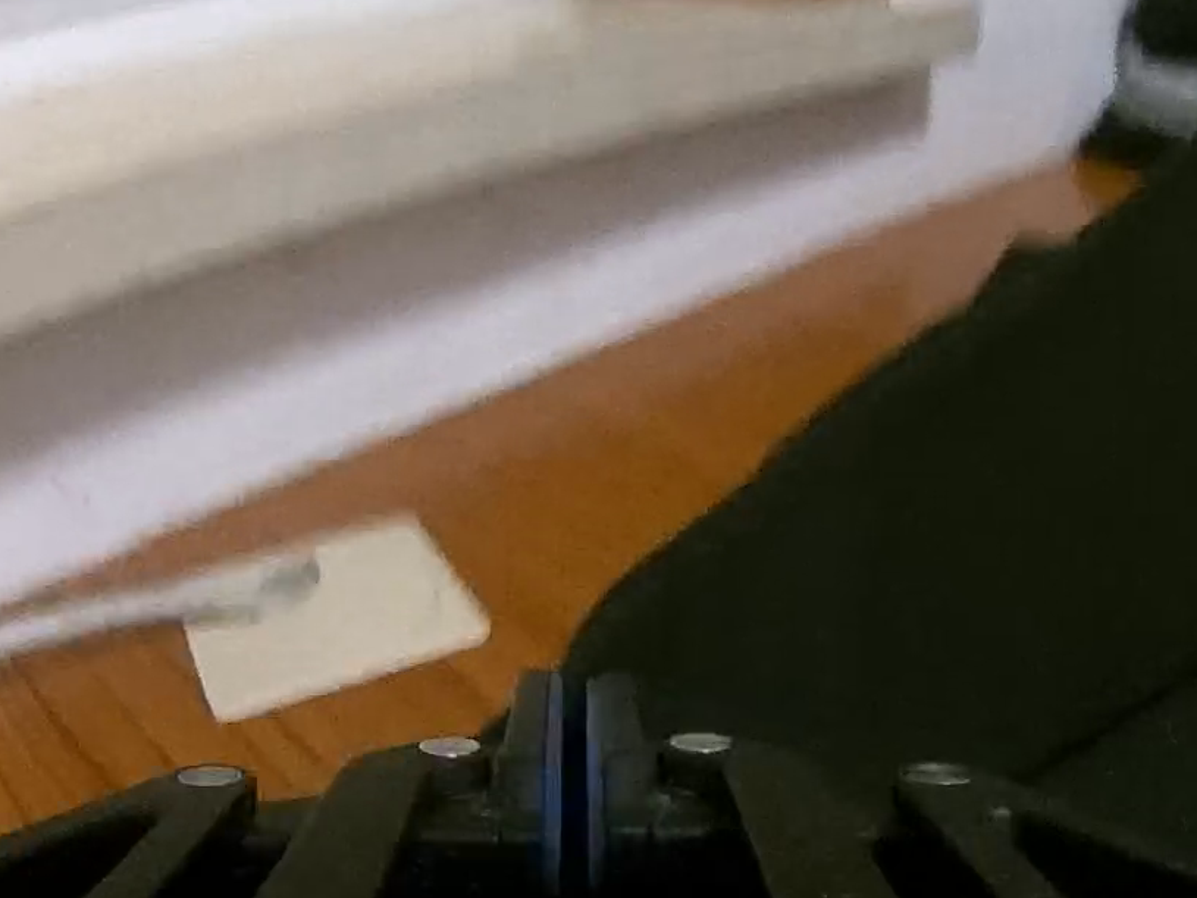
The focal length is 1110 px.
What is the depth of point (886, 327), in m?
0.41
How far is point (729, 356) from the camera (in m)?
0.39
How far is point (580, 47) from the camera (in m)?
0.31
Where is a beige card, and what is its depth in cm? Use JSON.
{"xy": [384, 603], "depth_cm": 26.8}
